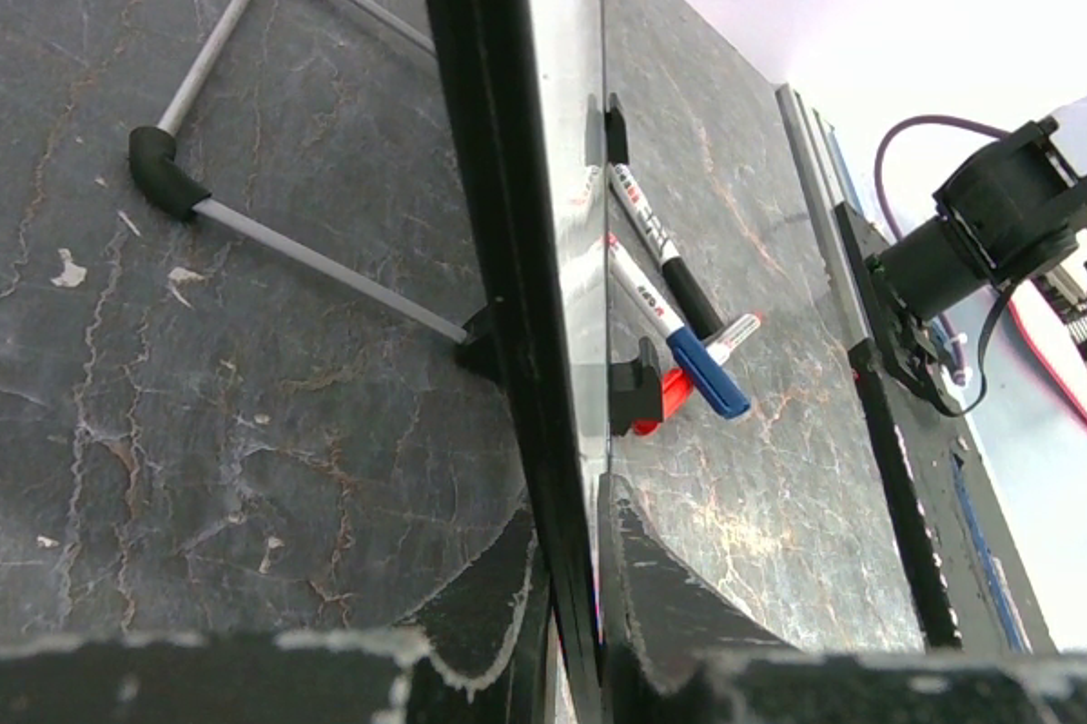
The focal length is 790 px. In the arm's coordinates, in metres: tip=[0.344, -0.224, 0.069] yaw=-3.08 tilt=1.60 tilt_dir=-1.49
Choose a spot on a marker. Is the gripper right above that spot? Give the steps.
Marker: at (719, 389)
Going straight down, the gripper lands at: (418, 613)
Gap right in the picture ≈ 0.106 m
Gap up in the picture ≈ 0.120 m
Picture right, in the arm's axes = (cos(yaw), sin(yaw)) = (cos(-3.08), sin(-3.08)) = (-0.998, -0.062)
Picture up, in the arm's axes = (-sin(yaw), cos(yaw)) = (0.062, -0.998)
Move = gap right × picture right + gap up × picture up = 0.106 × (-0.998, -0.062) + 0.120 × (0.062, -0.998) = (-0.098, -0.126) m
Target = tip + move = (0.344, -0.224) + (-0.098, -0.126) = (0.246, -0.350) m
Length of the move = √((-0.098)² + (-0.126)²) = 0.160 m
Lined up (within 0.02 m)? 0.160 ≥ 0.02, so no
